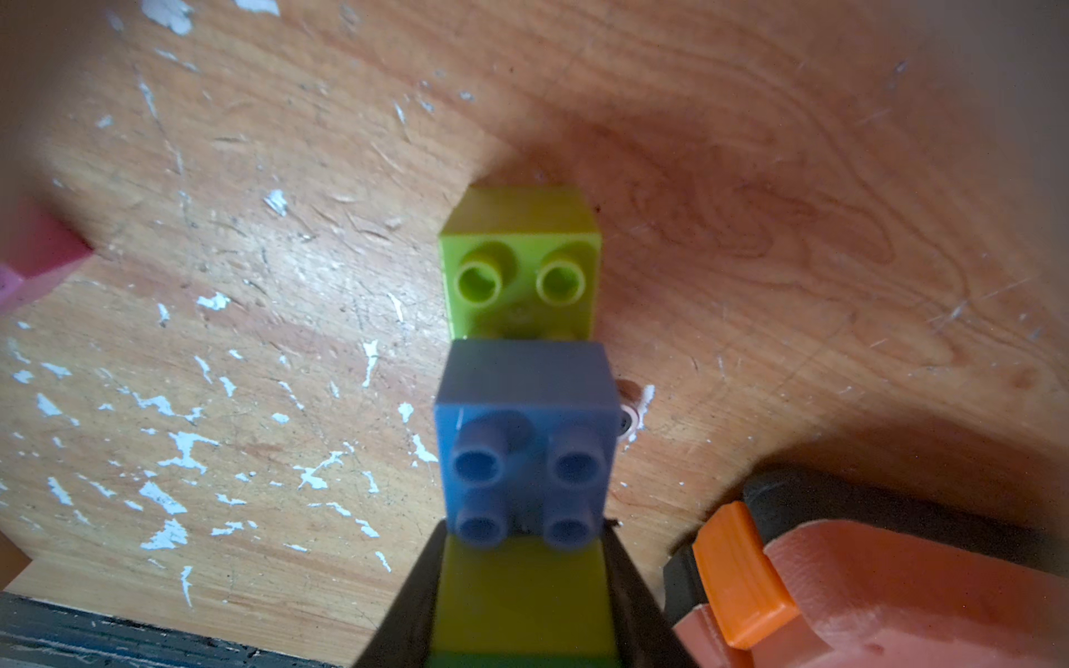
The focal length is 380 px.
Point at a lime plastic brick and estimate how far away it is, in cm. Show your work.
Position in the image: (521, 237)
Endpoints: (442, 263), (599, 263)
Size in pixels = 599 - 442 = 157 px
True size ~ 3.1 cm
Distance = focal length * true size / size in pixels = 380 * 3.1 / 157 = 7.5 cm
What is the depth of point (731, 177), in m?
0.102
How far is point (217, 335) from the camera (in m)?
0.132
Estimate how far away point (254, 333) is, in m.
0.131
